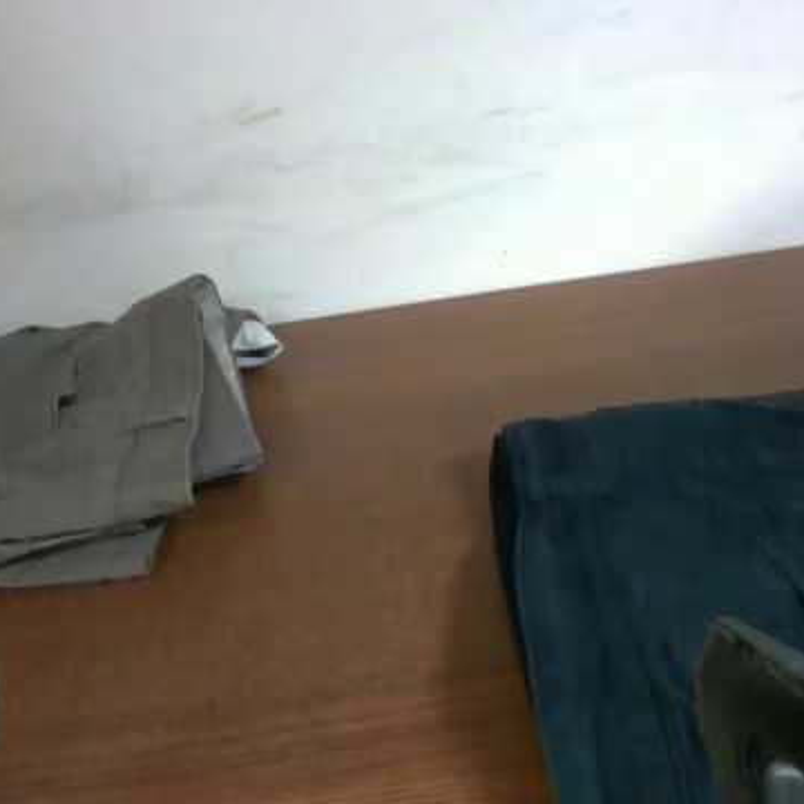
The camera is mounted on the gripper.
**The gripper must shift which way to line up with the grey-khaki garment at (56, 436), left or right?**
From what I can see, left.

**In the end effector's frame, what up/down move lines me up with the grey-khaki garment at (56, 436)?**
You'd move 13.5 centimeters down.

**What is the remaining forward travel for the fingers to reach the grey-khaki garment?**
30.7 centimeters forward.

